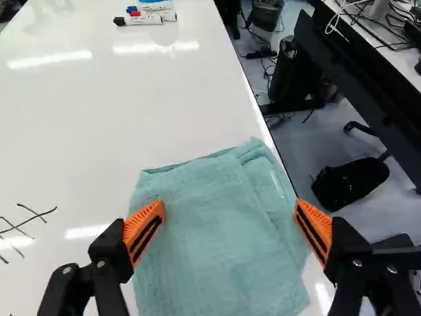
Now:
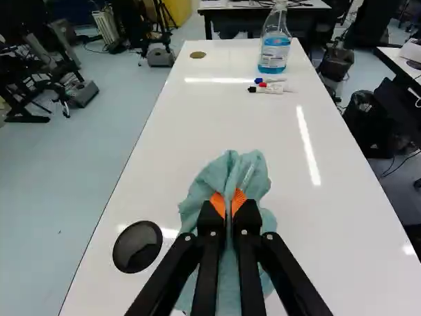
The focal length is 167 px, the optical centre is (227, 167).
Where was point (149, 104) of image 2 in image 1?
hidden
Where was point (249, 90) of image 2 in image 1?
[116, 22]
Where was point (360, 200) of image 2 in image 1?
[236, 140]
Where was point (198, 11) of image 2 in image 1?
out of view
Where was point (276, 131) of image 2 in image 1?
[142, 69]
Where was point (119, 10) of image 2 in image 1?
out of view
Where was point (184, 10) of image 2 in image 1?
out of view
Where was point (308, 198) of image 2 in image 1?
[168, 149]
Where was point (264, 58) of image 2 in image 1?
out of view
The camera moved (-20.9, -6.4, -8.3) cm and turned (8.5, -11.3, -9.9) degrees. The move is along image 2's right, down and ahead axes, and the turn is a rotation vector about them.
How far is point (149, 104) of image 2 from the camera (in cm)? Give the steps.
Same point in image 1: hidden, so can't triangulate
Depth ≈ 187.5 cm
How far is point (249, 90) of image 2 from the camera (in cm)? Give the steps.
Same point in image 1: (116, 22)
Lens distortion: too large to triangulate
Depth ≈ 58.5 cm
